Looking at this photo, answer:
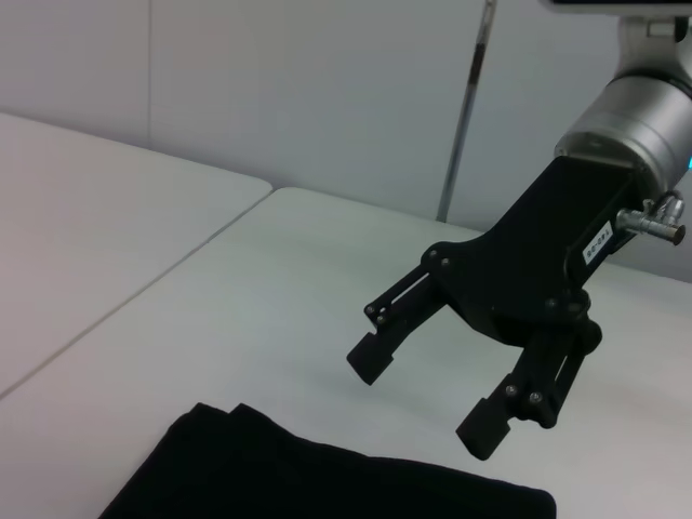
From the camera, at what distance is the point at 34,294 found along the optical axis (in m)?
0.504

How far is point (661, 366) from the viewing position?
1.782ft

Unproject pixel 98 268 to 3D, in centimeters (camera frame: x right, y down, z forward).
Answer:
(-20.0, 0.5, 55.2)

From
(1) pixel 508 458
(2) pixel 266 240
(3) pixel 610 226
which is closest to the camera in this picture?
(3) pixel 610 226

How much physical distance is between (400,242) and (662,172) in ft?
1.265

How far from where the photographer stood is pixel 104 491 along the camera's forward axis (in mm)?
350

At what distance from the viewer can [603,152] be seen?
32.7cm

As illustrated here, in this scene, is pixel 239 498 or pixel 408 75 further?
pixel 408 75

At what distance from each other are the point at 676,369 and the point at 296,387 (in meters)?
0.318

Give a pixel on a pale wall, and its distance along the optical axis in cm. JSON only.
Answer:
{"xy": [325, 88], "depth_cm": 73.6}

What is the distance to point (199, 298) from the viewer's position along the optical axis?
0.532 meters

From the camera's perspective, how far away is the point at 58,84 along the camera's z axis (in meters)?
0.826

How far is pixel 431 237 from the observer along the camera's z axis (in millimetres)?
715

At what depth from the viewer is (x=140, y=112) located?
81.3 cm

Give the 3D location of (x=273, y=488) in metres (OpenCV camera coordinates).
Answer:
(-0.036, 0.124, 0.364)

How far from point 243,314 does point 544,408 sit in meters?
0.294

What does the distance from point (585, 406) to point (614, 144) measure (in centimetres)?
23.0

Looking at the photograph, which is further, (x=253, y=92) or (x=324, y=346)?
(x=253, y=92)
